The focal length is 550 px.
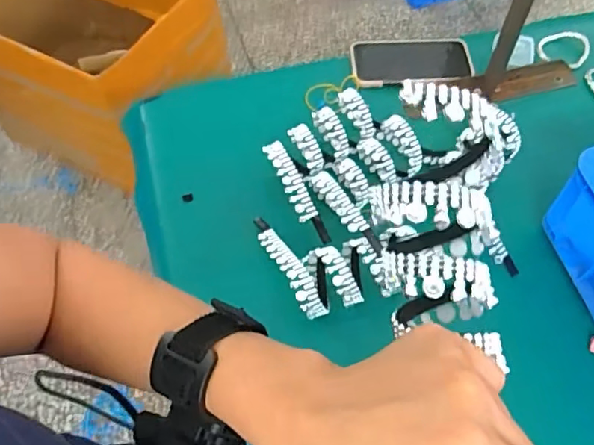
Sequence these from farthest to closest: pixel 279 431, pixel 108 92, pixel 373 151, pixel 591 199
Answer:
pixel 108 92 → pixel 373 151 → pixel 591 199 → pixel 279 431

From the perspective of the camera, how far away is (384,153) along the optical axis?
0.631m

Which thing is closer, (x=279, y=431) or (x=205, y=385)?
(x=279, y=431)

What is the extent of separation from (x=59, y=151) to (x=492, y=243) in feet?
3.948

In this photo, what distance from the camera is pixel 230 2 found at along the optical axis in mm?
1888

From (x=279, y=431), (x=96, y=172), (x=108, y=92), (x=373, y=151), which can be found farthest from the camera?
(x=96, y=172)

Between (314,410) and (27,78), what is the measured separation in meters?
1.194

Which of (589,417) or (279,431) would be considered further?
(589,417)

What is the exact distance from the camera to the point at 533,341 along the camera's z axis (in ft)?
1.834

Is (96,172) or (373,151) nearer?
(373,151)

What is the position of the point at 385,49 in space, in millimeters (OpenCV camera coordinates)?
(115, -224, 710)

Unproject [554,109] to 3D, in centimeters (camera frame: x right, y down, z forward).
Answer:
(33.8, -14.8, 70.6)

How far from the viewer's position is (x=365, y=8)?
177.1 cm

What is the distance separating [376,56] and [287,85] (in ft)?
0.397

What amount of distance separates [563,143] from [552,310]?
0.254 m

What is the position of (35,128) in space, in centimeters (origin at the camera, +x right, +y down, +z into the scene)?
(-63.8, -22.9, 139.3)

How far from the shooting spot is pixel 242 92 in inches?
27.41

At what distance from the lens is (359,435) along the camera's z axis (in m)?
0.210

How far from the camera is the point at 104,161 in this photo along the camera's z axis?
54.73 inches

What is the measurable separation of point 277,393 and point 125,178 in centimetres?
126.7

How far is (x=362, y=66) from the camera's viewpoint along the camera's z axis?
0.699m

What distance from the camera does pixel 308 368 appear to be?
24.7cm

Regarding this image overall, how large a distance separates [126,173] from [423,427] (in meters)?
1.305
